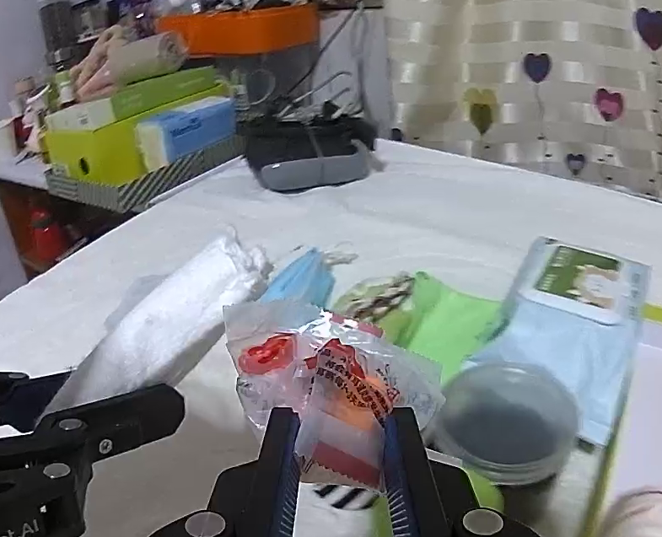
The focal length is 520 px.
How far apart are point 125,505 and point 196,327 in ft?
0.510

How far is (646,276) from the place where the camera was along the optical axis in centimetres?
31.5

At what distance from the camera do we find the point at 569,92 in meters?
0.673

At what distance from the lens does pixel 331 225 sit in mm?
516

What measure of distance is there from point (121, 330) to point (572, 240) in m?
0.424

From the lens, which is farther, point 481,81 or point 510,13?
point 481,81

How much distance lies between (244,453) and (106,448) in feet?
0.501

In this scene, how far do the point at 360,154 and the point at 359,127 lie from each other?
33 mm

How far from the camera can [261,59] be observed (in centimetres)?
87.6

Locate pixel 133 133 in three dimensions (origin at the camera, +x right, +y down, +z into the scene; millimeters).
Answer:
(-275, -191, 674)

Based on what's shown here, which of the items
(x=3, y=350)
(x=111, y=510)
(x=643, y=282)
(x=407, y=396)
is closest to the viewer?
(x=407, y=396)

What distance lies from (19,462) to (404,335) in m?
0.263

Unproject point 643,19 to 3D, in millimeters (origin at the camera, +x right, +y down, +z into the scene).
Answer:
(453, -370, 594)

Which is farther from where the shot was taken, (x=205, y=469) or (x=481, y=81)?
(x=481, y=81)

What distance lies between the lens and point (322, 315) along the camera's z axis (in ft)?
0.479

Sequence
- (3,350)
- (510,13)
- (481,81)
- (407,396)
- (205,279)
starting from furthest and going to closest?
1. (481,81)
2. (510,13)
3. (3,350)
4. (205,279)
5. (407,396)

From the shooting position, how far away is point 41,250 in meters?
1.105

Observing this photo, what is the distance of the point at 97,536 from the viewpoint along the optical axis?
0.758 ft

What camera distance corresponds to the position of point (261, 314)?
147 millimetres

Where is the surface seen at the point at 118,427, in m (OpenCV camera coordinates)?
(-0.065, 0.048, 0.145)

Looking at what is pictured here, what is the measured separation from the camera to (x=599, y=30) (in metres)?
0.623

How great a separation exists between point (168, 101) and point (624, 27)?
2.239ft

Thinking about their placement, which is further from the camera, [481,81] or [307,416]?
[481,81]
